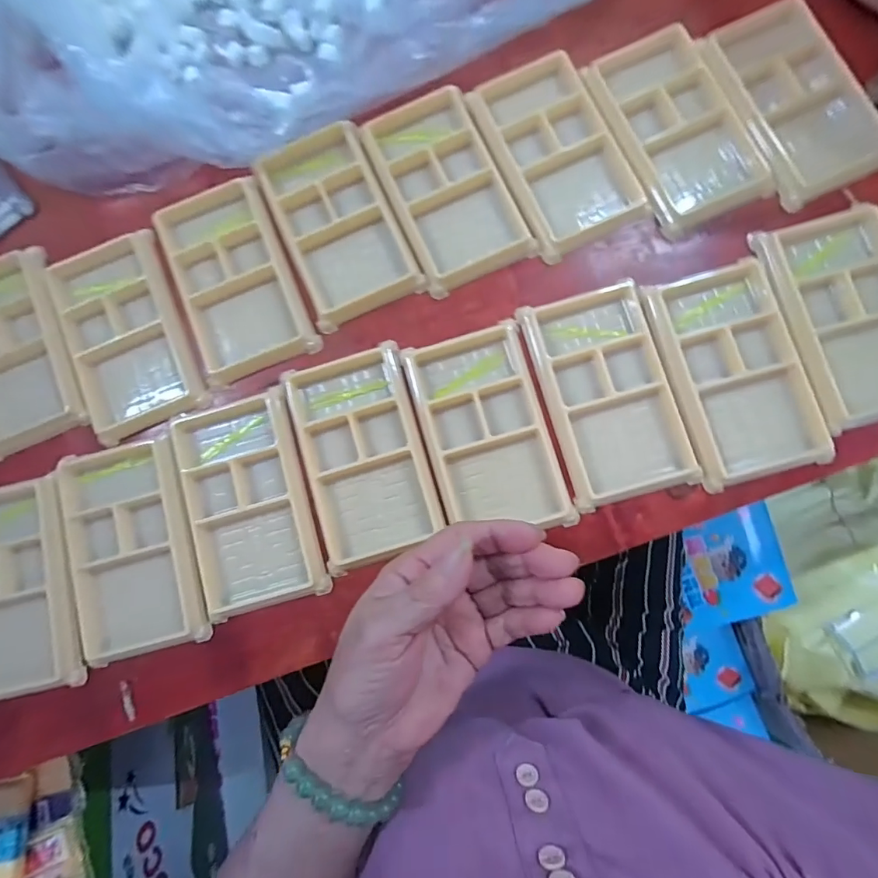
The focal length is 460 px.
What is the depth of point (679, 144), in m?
0.305
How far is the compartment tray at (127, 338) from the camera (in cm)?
32.1
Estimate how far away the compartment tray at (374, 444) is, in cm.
29.7
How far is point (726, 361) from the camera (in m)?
0.284
